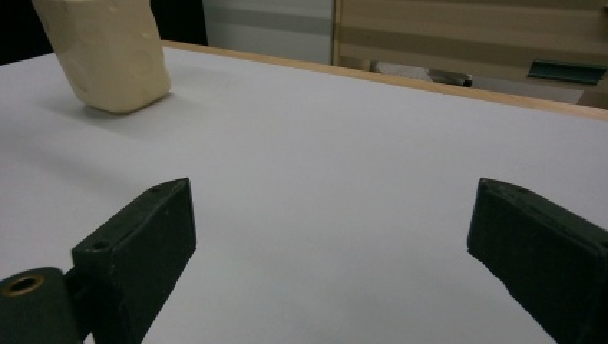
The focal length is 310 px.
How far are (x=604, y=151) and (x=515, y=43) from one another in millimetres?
1139

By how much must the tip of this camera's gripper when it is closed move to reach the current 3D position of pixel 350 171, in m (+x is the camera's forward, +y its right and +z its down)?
(0.137, 0.029, -0.007)

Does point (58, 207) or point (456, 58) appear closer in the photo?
point (58, 207)

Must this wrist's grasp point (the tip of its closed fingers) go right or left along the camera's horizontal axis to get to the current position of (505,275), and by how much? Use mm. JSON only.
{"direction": "right", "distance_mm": 45}

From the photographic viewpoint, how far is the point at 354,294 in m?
0.16

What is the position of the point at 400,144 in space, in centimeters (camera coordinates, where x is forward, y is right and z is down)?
(28.2, 8.8, -2.5)

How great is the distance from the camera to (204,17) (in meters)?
1.61

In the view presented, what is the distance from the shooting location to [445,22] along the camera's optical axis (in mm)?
1228

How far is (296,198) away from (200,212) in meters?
0.07

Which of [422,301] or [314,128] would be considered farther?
[314,128]

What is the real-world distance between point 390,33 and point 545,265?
145.3cm

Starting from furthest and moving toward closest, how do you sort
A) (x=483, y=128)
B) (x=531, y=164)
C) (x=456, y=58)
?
1. (x=456, y=58)
2. (x=483, y=128)
3. (x=531, y=164)

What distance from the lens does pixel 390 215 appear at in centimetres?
20.8

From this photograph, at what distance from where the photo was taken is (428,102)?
0.35 meters

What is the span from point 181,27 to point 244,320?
5.299ft

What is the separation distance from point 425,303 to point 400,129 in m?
0.18

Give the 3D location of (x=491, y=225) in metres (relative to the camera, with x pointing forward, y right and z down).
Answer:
(0.087, 0.052, 0.015)

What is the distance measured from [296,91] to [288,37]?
4.262 ft

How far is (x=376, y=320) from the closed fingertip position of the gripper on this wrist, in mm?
80

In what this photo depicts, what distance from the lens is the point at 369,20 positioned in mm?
1355

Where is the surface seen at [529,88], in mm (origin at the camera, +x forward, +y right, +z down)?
(1398, 1024, -378)

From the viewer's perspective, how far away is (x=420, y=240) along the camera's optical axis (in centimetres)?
19.1

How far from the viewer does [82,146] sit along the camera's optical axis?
0.28 meters

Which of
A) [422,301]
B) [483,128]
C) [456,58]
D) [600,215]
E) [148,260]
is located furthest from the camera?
[456,58]

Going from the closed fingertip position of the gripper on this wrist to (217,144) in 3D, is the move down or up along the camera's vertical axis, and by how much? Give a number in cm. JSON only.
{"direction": "up", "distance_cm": 3.2}

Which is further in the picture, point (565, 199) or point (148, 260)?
point (565, 199)

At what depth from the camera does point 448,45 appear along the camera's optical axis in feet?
4.18
